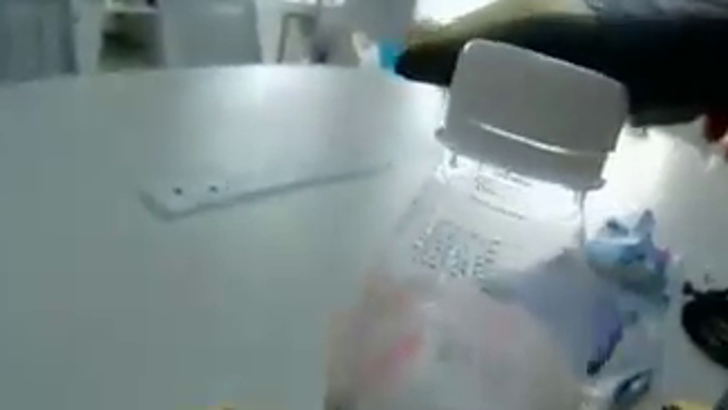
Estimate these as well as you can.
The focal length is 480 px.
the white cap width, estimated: 0.020 m
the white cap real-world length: 0.031 m
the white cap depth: 0.075 m
